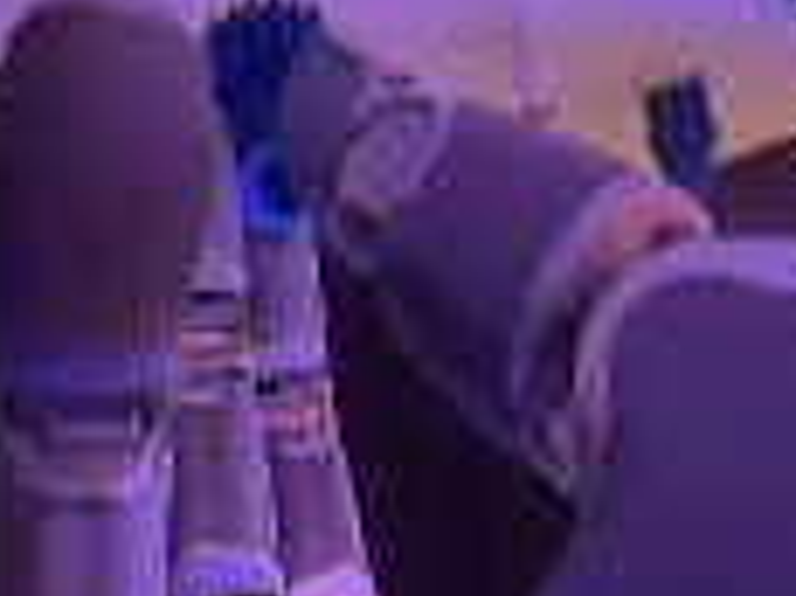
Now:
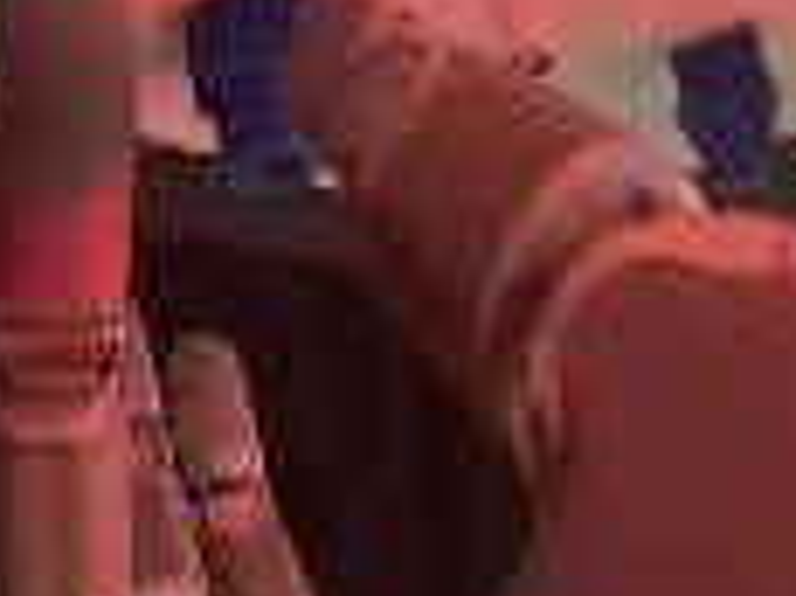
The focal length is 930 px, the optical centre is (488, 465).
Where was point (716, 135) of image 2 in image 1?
[667, 157]
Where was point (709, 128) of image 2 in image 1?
[663, 152]
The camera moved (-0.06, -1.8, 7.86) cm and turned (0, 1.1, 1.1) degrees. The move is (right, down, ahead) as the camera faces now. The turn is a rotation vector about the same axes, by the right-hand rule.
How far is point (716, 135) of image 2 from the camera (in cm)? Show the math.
In image 1: (667, 157)
Lens distortion: too large to triangulate
Estimated depth ≈ 17.7 cm
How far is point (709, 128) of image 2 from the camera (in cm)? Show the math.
In image 1: (663, 152)
Lens distortion: too large to triangulate
Estimated depth ≈ 17.7 cm
